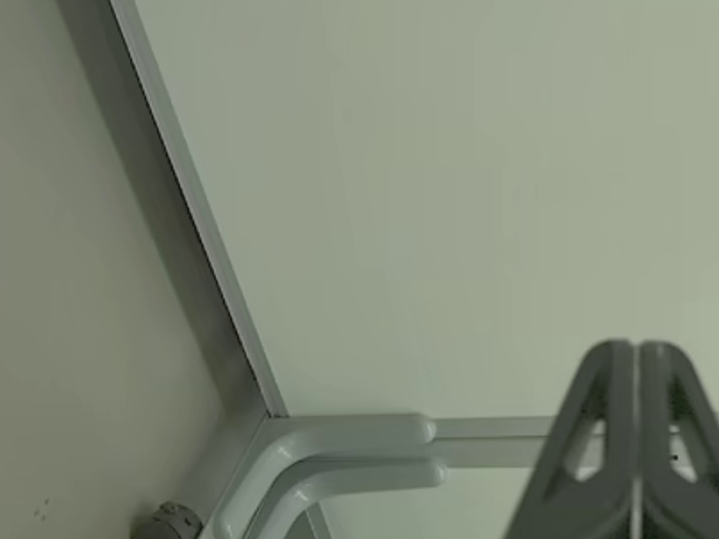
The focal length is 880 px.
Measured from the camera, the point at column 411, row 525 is 105.0cm away.
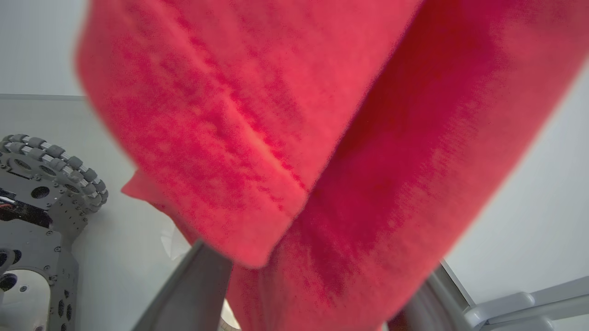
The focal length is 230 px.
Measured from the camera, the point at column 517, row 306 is 56.1cm away.
